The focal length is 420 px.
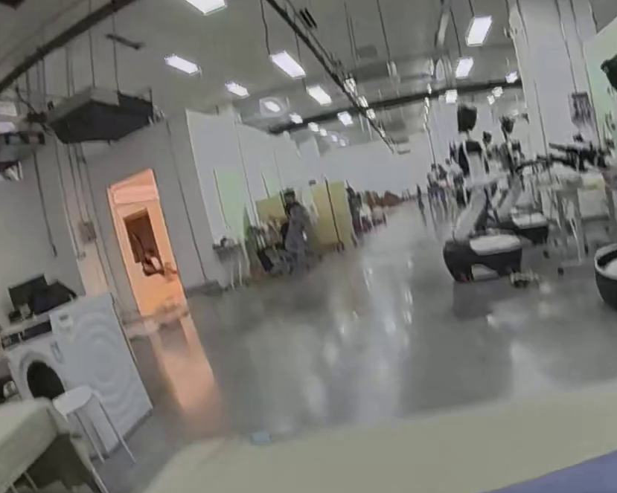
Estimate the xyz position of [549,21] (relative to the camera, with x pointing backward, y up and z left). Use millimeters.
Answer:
(-4775, 3330, -3025)

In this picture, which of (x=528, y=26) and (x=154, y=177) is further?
(x=154, y=177)

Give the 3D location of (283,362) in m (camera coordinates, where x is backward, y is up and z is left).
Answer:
(-2.994, -0.820, 0.197)

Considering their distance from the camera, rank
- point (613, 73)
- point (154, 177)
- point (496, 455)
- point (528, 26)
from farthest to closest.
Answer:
1. point (154, 177)
2. point (528, 26)
3. point (613, 73)
4. point (496, 455)

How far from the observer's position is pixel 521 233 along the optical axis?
14.177 feet

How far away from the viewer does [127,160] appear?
7259 mm

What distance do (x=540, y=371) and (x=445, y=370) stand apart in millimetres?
526

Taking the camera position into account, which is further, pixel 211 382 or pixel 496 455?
pixel 211 382

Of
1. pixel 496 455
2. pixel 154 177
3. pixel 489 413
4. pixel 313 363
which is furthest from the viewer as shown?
pixel 154 177

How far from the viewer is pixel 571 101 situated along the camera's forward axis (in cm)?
474.4

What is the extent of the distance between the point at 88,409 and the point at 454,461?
201.7 cm

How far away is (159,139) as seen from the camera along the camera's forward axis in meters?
7.07

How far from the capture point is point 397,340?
2.76 metres

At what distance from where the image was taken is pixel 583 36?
461.9 centimetres

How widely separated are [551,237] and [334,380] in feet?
11.19

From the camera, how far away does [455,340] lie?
96.40 inches

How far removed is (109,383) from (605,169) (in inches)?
120.42

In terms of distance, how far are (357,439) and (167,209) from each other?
274.67 inches

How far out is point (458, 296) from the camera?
335.3cm

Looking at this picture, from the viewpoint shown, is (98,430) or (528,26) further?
(528,26)

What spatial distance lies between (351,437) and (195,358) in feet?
10.25

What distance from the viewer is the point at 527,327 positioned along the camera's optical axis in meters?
2.27

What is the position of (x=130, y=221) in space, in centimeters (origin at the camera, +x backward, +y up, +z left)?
(-768.8, 55.9, 335.0)
